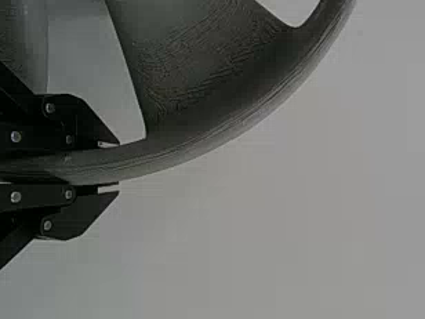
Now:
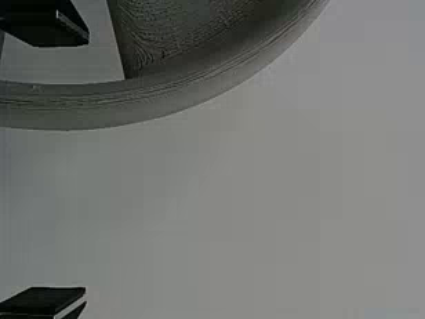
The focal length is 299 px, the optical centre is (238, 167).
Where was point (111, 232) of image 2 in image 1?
[101, 256]
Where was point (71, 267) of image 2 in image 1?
[63, 285]
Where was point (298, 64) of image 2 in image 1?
[279, 110]
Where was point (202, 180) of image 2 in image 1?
[186, 211]
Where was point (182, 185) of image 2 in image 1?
[169, 216]
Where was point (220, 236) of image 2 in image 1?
[200, 263]
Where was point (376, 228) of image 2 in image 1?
[344, 261]
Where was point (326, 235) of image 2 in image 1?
[298, 266]
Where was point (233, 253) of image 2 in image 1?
[212, 279]
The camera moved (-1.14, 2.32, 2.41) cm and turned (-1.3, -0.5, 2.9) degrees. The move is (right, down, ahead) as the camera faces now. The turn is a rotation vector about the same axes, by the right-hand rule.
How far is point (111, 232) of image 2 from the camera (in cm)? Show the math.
In image 1: (101, 256)
Lens distortion: small
With the camera's turn undone = (101, 256) rotated by (1.3, 0.5, -2.9) degrees = (109, 255)
Parallax in y = 255 - 232 = 23 px
Pixels from centre = 255 - 167 = 88 px
Depth = (focal length × move down - pixels from centre × move ahead) / parallax = (299 × 2.32 - 88 × 2.41) / 23 = (693.68 - 212.08) / 23 = 481.6 / 23 = 20.9 cm
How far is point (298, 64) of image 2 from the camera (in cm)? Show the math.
In image 1: (279, 110)
Lens distortion: small
With the camera's turn undone = (279, 110) rotated by (1.3, 0.5, -2.9) degrees = (279, 101)
Parallax in y = 101 - 64 = 37 px
Pixels from centre = 101 - 167 = -66 px
Depth = (focal length × move down - pixels from centre × move ahead) / parallax = (299 × 2.32 - (-66) × 2.41) / 37 = (693.68 - (-159.06)) / 37 = 852.74 / 37 = 23.0 cm
